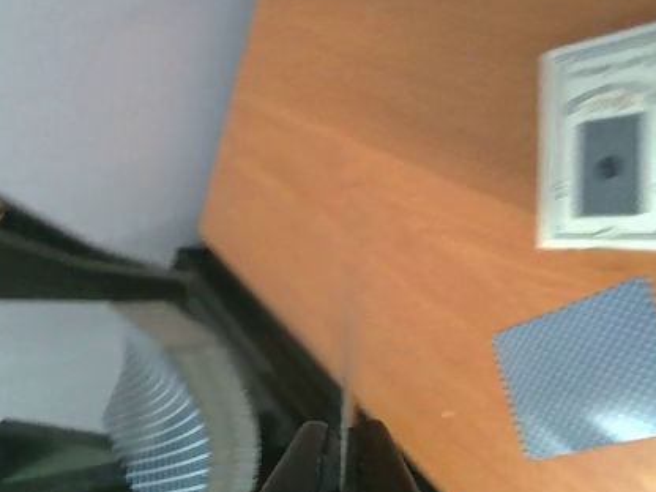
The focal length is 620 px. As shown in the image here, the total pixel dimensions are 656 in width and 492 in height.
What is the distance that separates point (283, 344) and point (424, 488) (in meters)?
0.163

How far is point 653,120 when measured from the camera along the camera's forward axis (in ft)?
0.758

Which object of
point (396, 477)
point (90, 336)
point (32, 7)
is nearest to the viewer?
point (396, 477)

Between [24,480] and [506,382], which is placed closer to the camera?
[24,480]

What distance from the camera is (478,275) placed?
0.322m

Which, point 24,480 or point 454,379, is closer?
point 24,480

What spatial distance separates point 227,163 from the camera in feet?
1.830

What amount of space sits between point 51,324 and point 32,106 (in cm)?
22.1

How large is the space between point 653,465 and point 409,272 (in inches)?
6.42

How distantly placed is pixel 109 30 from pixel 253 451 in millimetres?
471

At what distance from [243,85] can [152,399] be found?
0.411 m

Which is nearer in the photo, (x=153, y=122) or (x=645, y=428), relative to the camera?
(x=645, y=428)

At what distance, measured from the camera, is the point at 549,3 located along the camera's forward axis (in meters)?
0.293

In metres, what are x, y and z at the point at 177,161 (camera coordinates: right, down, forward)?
(-0.149, -0.084, 0.614)

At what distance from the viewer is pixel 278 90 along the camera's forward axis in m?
0.493

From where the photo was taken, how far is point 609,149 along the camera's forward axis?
0.245m

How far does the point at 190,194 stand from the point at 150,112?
0.095 meters

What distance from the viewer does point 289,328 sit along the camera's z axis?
464 millimetres

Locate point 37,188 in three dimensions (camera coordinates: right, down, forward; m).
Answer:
(-0.261, -0.052, 0.558)

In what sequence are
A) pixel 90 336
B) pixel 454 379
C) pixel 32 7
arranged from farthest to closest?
pixel 90 336
pixel 32 7
pixel 454 379

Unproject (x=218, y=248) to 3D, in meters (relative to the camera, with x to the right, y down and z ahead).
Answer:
(-0.099, 0.002, 0.564)

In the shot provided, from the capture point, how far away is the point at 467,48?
334 millimetres

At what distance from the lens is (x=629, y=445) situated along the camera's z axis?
0.830 ft
